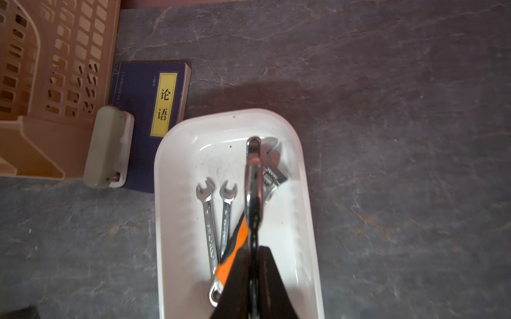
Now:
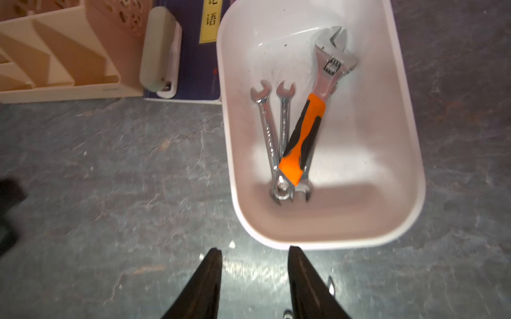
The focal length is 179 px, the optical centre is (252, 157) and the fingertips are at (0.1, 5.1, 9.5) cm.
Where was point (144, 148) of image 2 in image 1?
[92, 232]
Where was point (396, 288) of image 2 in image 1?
out of view
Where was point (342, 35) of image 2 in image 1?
[278, 148]
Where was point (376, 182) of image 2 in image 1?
[303, 289]
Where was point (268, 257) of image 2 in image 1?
out of view
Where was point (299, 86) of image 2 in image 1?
[240, 188]
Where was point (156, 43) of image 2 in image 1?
[103, 143]
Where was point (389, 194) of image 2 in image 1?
[309, 305]
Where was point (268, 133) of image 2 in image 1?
[208, 234]
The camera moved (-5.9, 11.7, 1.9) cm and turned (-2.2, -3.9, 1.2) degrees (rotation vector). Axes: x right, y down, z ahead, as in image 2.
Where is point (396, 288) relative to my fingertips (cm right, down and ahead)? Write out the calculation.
Match in image 1: out of view, so can't triangulate
Depth ~ 20.0 cm
Right of the camera ~ 16.2 cm
Down from the camera ~ 13.7 cm
From the fingertips = (right, down, depth) - fingertips = (16.2, 13.7, 20.0) - (0.1, 5.1, 9.5) = (16.1, 8.6, 10.5) cm
Between the fingers? no
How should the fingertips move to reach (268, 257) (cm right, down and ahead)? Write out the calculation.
Match in image 1: out of view, so can't triangulate
Depth ~ 23.2 cm
Right of the camera ~ 2.1 cm
Down from the camera ~ 12.1 cm
From the fingertips = (right, down, depth) - fingertips = (2.1, 12.1, 23.2) - (0.1, 5.1, 9.5) = (2.0, 7.0, 13.7) cm
Between the fingers? no
